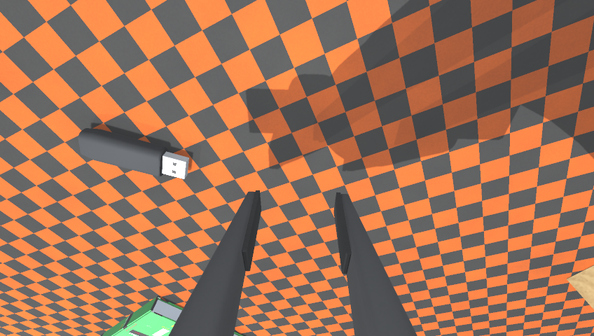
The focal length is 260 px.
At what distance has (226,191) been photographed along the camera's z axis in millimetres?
154

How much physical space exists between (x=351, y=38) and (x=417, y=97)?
4.1 cm

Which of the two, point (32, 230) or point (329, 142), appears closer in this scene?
point (329, 142)

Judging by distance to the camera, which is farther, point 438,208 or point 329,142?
point 438,208

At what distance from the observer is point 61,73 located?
117 mm

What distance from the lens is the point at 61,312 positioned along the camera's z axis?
246mm

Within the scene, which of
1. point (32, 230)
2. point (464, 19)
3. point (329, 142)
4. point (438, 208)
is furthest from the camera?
point (32, 230)

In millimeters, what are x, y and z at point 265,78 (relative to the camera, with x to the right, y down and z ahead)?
(-14, -40, 116)

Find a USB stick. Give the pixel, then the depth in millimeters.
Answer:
(131, 153), 129 millimeters

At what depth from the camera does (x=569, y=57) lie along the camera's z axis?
4.24 inches

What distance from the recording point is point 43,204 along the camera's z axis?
0.539 feet

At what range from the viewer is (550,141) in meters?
0.130

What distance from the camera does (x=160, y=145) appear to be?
5.30 inches

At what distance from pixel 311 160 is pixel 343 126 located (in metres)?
0.026

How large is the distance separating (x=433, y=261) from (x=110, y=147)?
0.702 feet

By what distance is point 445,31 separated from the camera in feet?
0.339

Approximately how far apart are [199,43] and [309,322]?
0.804 ft

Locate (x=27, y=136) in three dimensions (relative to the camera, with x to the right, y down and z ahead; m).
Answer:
(-0.142, -0.017, 0.136)
